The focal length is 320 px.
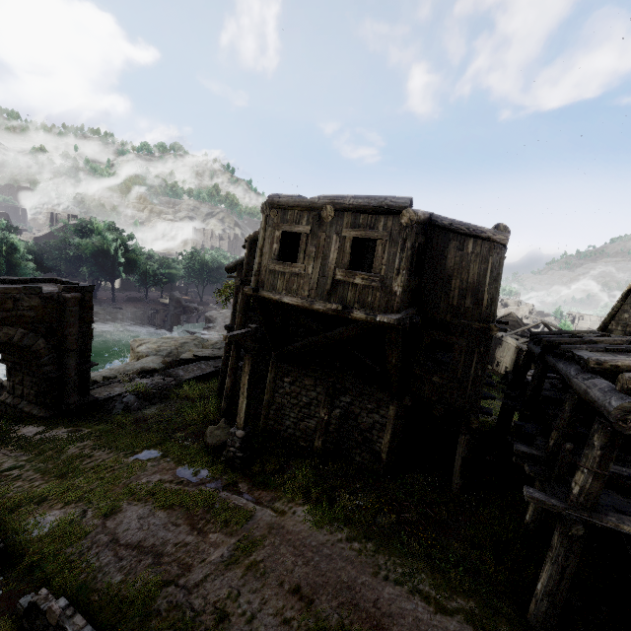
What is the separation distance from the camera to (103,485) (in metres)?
8.93

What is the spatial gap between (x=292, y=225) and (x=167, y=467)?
8480 mm

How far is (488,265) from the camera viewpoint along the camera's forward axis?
9.27 meters

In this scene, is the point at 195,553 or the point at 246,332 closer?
the point at 195,553

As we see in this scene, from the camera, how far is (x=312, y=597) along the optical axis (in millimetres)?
6238

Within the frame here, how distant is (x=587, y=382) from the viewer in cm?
711

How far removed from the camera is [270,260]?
986cm

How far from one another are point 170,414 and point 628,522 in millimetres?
15483

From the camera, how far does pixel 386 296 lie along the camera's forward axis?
8312mm

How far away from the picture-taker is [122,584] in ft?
20.3

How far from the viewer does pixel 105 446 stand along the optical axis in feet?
36.2

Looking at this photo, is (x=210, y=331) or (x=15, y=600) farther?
(x=210, y=331)

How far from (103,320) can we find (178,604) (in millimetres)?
45961

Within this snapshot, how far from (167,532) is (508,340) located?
159 feet

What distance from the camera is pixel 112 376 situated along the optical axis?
20812 millimetres

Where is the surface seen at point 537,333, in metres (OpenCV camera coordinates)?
(10.86, 0.89, 15.41)

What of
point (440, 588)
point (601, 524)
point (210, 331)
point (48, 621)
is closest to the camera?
point (48, 621)

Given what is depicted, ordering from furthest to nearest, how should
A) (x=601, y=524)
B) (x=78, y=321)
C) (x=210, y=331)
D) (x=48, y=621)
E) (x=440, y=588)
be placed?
(x=210, y=331), (x=78, y=321), (x=440, y=588), (x=601, y=524), (x=48, y=621)

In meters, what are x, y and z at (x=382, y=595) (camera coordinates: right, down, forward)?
(1.35, 5.69, 6.42)

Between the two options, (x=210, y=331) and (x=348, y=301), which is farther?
(x=210, y=331)

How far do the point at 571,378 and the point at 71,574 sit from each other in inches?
478

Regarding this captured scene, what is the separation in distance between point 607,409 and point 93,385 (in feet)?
70.1

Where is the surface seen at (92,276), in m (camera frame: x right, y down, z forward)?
(-33.86, -5.91, 47.84)
